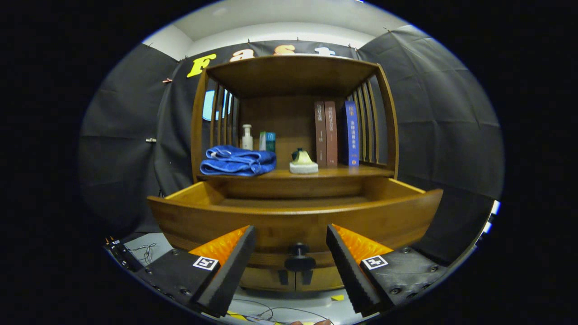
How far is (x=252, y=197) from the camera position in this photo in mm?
454

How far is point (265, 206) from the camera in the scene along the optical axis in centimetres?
40.2

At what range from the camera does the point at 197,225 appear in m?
0.147

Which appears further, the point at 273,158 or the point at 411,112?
the point at 411,112

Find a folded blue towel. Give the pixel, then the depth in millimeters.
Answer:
[238,161], 338 millimeters

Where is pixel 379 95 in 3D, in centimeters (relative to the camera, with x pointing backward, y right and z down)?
(-84.6, 65.7, -63.3)

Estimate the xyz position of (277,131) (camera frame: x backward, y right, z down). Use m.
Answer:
(-0.650, -0.067, -0.194)

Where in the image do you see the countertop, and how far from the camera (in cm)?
[343, 173], 36.5 cm

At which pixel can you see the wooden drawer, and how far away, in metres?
(293, 216), 0.144 metres

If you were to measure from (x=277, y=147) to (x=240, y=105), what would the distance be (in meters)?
0.308

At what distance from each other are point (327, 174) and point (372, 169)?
0.155 meters

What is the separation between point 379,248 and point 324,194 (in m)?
0.371

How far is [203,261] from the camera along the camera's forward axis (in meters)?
0.060

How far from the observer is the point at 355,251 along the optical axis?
85mm

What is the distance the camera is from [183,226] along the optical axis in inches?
5.82

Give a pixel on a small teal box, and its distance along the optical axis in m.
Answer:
(269, 141), 0.543 m

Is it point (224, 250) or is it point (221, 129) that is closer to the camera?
point (224, 250)

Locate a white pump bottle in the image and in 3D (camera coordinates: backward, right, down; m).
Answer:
(247, 137), at (-0.542, -0.174, -0.135)

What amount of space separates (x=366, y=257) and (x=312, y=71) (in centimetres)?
53.0

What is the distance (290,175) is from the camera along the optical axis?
0.350 m

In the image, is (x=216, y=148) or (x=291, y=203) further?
(x=291, y=203)

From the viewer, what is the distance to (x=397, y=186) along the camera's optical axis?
27.6 cm
